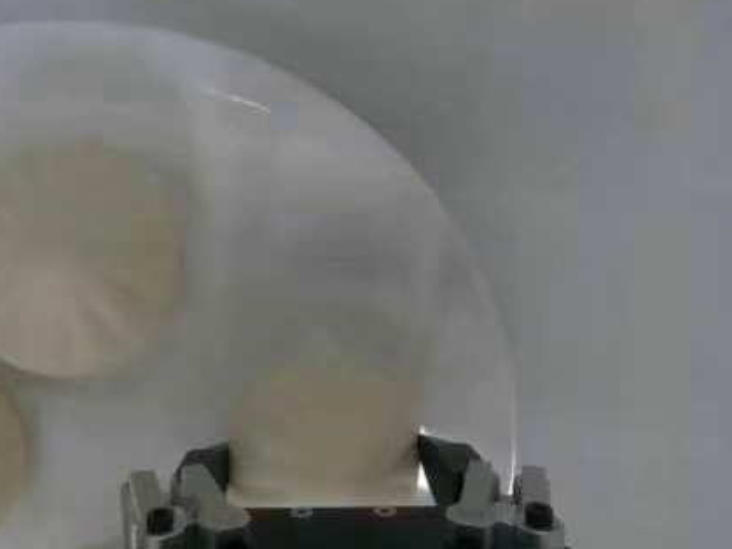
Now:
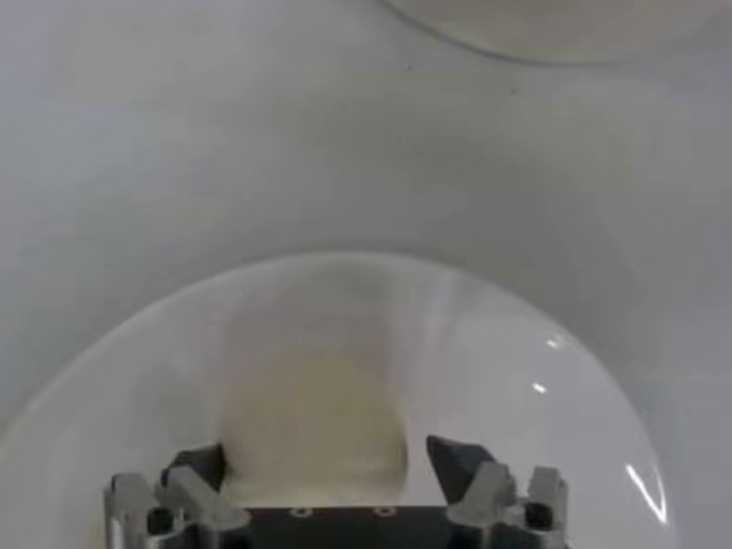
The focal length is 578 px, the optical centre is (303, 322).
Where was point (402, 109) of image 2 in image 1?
out of view
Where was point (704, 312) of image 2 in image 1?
[544, 125]
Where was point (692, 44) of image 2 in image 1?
out of view
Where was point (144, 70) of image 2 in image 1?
out of view
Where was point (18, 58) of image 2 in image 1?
out of view
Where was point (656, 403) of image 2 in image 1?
[493, 225]
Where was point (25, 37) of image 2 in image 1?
out of view
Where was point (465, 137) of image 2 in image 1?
out of view
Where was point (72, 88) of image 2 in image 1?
out of view
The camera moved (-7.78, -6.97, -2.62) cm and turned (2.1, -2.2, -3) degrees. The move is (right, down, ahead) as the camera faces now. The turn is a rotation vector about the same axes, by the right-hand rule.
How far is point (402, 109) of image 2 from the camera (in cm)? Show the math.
In image 1: out of view, so can't triangulate
Depth ≈ 25.3 cm
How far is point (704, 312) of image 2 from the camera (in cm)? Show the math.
In image 1: (544, 125)
Lens distortion: small
Without the rotation = (544, 125) rotated by (-2.1, 2.2, 3) degrees = (577, 159)
Disparity in y = 159 − 312 = -153 px
Pixels from centre = 159 − 322 = -163 px
Depth = (focal length × move down − pixels from centre × move ahead) ÷ disparity = (578 × (-6.97) − (-163) × (-2.62)) ÷ (-153) = (-4028.66 − 427.06) ÷ (-153) = -4455.72 ÷ (-153) = 29.1 cm
